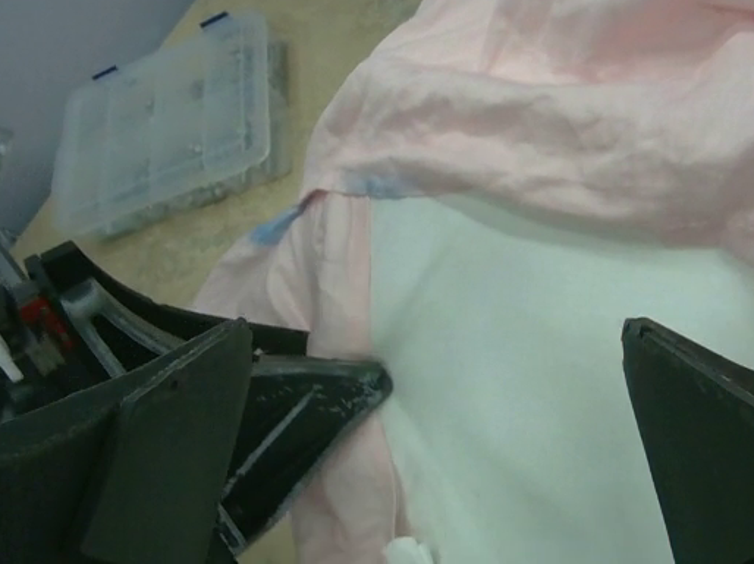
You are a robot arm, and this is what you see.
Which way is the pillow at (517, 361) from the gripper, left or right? Right
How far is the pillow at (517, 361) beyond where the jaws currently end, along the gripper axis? Around 0.033m
